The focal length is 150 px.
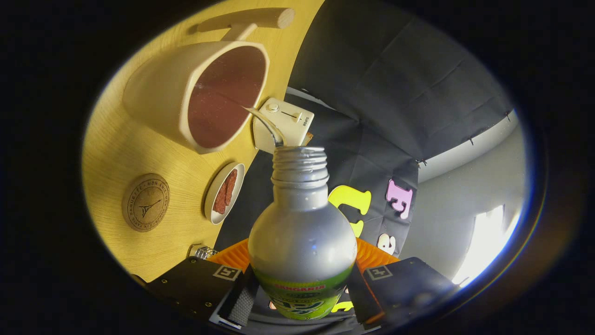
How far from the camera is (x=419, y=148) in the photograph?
1.04 meters

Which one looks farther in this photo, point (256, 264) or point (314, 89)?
point (314, 89)

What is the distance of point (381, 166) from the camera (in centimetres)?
93.8

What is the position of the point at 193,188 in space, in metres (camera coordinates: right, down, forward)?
(-0.222, 0.035, 0.254)

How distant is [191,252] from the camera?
0.26 metres

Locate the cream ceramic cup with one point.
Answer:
[204, 95]

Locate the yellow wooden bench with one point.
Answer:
(121, 153)

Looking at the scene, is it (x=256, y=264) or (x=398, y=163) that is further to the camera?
(x=398, y=163)

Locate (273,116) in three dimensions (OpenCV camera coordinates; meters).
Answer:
(-0.085, -0.197, 0.422)

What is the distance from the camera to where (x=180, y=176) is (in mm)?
200

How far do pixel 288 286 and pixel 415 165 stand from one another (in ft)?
4.97

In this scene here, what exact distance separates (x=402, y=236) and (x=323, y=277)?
120.8 centimetres

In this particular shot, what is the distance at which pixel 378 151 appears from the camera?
97.1 centimetres

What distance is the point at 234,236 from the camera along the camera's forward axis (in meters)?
0.56

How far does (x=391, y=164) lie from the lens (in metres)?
0.99

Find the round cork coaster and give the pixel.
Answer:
(145, 202)

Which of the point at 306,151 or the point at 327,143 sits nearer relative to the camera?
the point at 306,151

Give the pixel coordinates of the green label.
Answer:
[304, 297]

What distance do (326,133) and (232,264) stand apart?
0.88 m

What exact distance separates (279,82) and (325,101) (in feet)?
1.93

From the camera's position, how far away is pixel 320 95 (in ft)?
3.04
